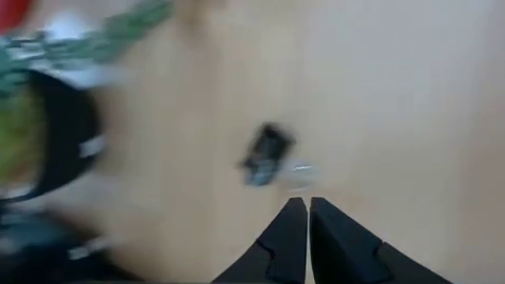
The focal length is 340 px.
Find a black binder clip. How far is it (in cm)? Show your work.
Pixel: (267, 157)
Endpoints: (252, 184), (280, 128)
Span in the image = √((280 − 252)² + (184 − 128)²) = 63 px
Physical span ≈ 3.9 cm
Depth = focal length × physical span / span in the image = 340 × 3.9 / 63 = 21.0 cm
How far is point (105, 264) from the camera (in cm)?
28.5
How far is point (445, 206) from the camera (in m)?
0.163
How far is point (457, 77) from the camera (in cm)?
15.7
